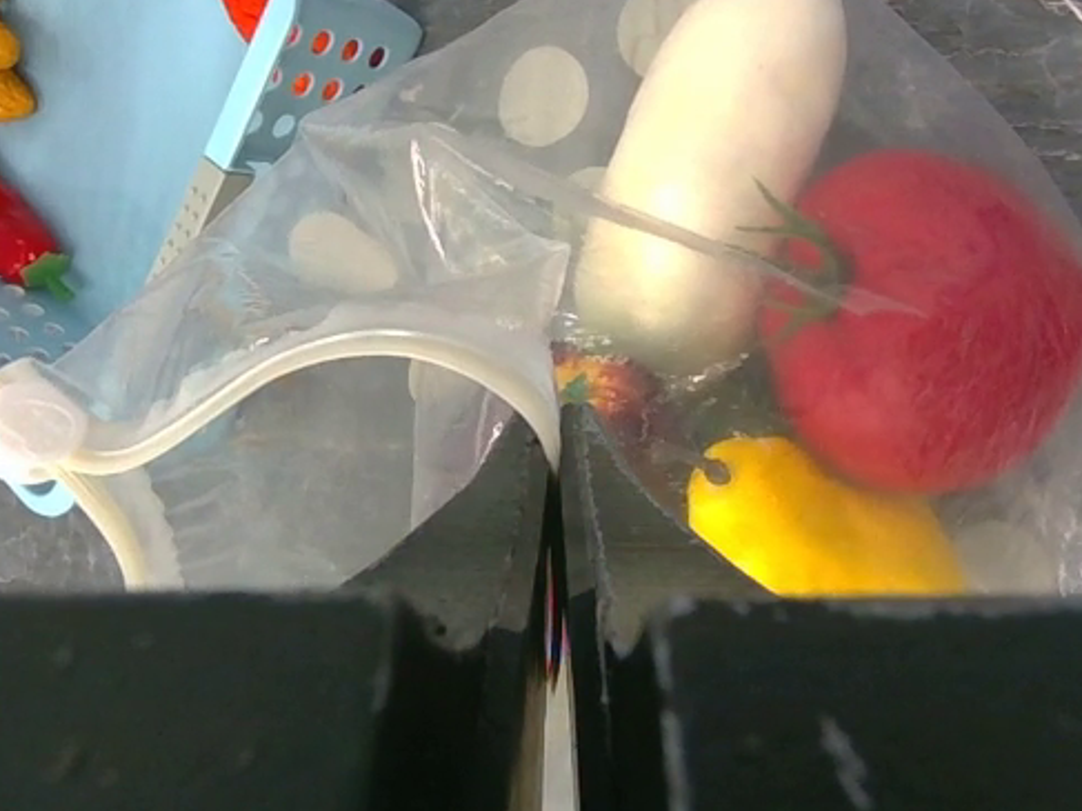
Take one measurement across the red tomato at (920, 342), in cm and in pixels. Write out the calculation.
Actual span ≈ 8.4 cm
Opposite edges: (874, 486), (977, 169)
Span in pixels = √((977 − 874)² + (486 − 169)²) = 333 px
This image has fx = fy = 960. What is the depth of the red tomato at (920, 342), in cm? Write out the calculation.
Distance from the camera = focal length × actual span / span in pixels = 960 × 8.4 / 333 = 24.2 cm
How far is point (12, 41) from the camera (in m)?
0.415
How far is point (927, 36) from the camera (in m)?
0.272
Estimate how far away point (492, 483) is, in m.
0.109
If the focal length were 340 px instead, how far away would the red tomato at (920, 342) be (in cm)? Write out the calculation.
Distance from the camera = focal length × actual span / span in pixels = 340 × 8.4 / 333 = 8.6 cm
